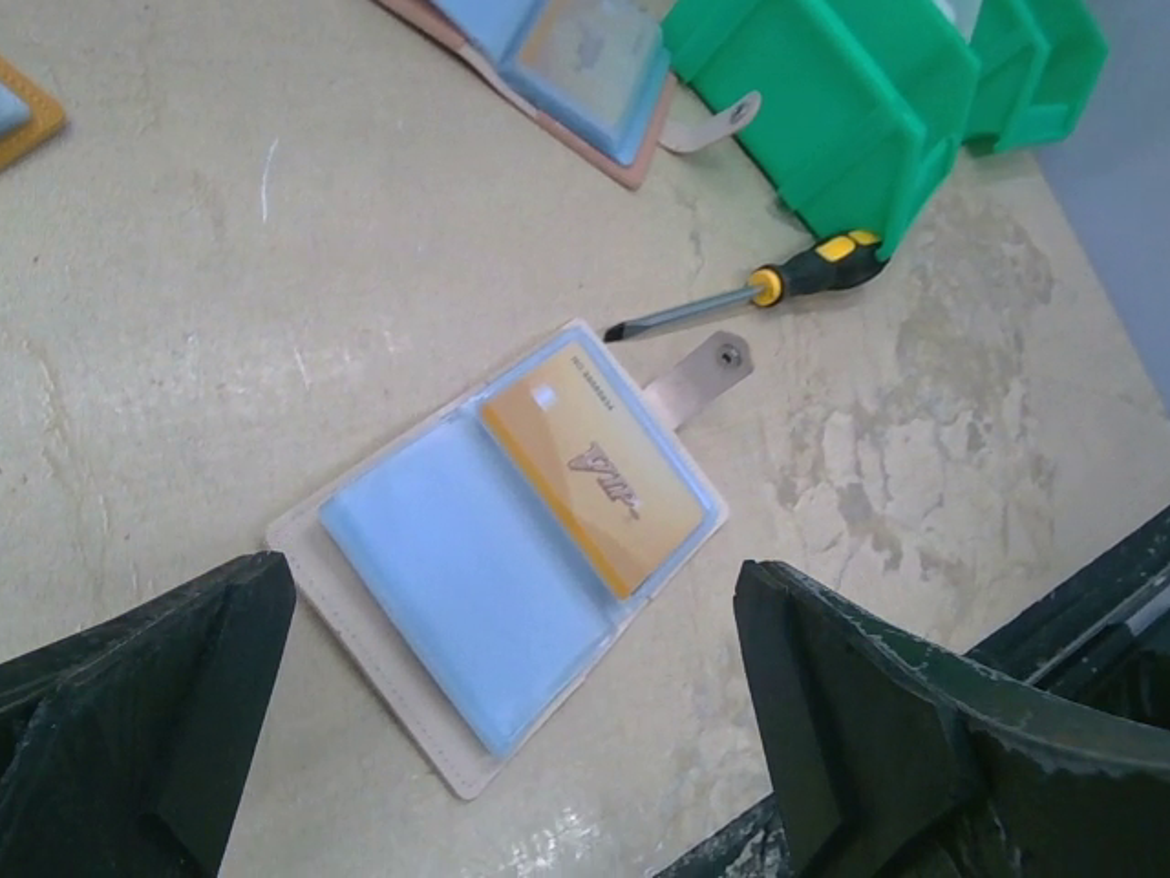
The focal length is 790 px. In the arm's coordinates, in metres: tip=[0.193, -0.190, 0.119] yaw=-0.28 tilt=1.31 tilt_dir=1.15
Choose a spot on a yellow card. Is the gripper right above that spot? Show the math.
Yellow card: at (587, 456)
Where the gripper would land: (353, 661)
Gap right in the image ≈ 0.075 m
Gap up in the image ≈ 0.078 m
Image right, in the arm's axes = (cos(yaw), sin(yaw)) = (cos(-0.28), sin(-0.28)) = (0.961, -0.276)
Image up, in the arm's axes = (-sin(yaw), cos(yaw)) = (0.276, 0.961)
Move = gap right × image right + gap up × image up = 0.075 × (0.961, -0.276) + 0.078 × (0.276, 0.961) = (0.094, 0.054) m
New position = tip + move = (0.193, -0.190) + (0.094, 0.054) = (0.287, -0.136) m
Distance to move = √(0.094² + 0.054²) = 0.108 m
Lined up (within 0.02 m)? 0.108 ≥ 0.02, so no
